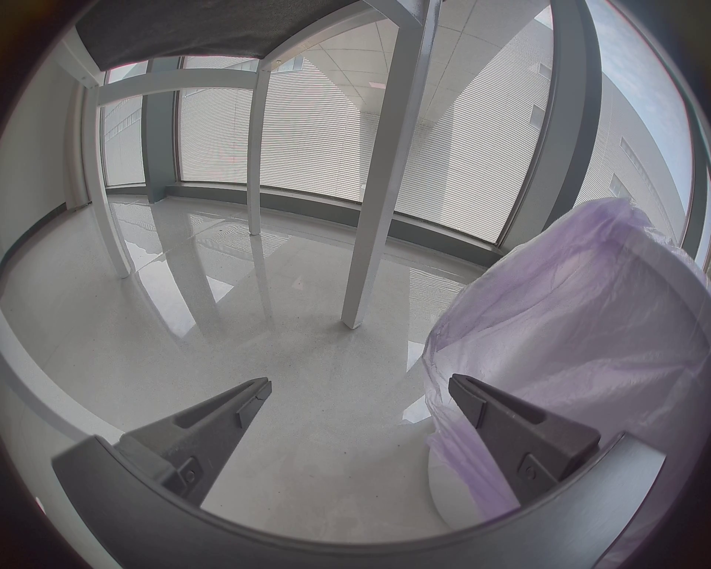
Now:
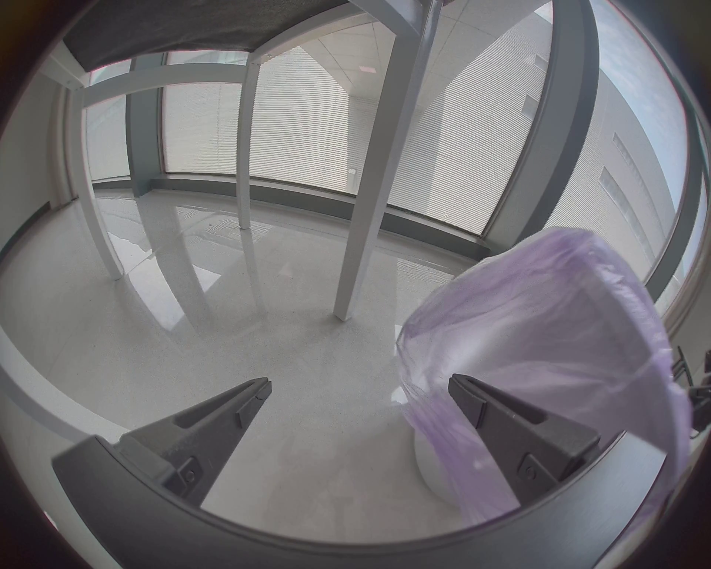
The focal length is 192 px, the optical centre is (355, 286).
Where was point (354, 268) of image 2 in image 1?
[366, 271]
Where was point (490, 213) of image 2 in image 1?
[504, 221]
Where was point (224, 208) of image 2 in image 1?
[236, 215]
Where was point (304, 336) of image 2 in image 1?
[311, 344]
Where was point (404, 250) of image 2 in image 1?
[416, 260]
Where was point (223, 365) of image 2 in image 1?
[222, 370]
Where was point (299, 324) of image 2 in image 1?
[306, 331]
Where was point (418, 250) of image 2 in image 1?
[431, 260]
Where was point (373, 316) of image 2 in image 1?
[385, 325]
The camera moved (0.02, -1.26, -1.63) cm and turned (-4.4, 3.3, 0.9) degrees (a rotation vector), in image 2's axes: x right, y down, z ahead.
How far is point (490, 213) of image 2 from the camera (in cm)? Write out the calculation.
Same point in image 1: (504, 221)
Lens distortion: too large to triangulate
Depth by eye ~ 54.4 cm
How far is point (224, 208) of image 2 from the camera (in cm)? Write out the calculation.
Same point in image 1: (236, 215)
Lens distortion: too large to triangulate
Depth by eye ~ 51.7 cm
